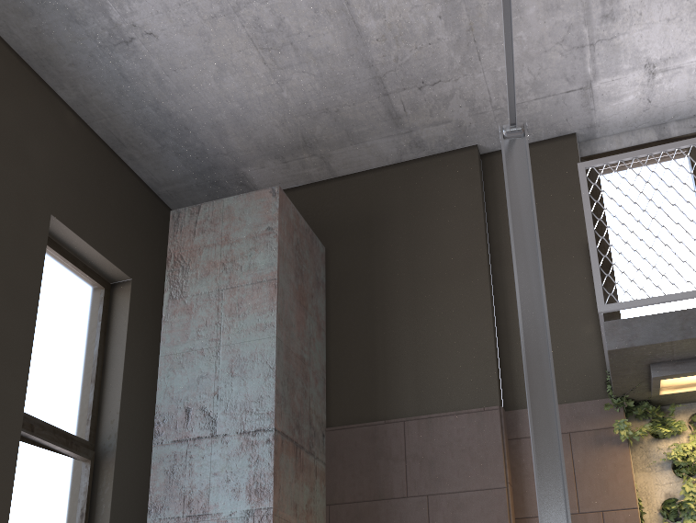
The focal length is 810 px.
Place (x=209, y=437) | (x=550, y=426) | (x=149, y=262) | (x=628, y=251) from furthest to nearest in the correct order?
(x=149, y=262) > (x=628, y=251) > (x=209, y=437) > (x=550, y=426)

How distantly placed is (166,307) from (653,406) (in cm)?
307

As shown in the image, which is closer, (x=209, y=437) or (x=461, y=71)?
(x=209, y=437)

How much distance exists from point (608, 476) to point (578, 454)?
0.22m

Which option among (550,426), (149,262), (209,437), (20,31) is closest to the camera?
(550,426)

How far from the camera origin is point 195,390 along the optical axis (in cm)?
479

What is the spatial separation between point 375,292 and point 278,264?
890mm

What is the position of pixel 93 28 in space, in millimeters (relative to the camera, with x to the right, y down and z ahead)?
(-1488, -1338, 4997)

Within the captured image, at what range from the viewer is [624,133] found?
19.2 feet

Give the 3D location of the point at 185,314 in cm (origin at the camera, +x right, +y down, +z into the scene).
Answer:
(-103, 34, 508)

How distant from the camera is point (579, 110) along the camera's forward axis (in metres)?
5.67

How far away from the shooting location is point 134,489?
524 centimetres

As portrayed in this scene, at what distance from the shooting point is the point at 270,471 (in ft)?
14.3

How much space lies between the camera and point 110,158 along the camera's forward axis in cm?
589

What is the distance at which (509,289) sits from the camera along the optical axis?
5442mm

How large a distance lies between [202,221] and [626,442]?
119 inches

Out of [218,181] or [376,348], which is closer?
[376,348]

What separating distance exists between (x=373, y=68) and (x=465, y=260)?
1.36 meters

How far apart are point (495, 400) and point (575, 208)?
148cm

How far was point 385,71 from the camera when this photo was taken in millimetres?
5329

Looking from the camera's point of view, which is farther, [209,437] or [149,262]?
[149,262]

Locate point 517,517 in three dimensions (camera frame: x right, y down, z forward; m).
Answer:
(1.02, 1.52, 4.67)

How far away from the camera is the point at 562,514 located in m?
1.57
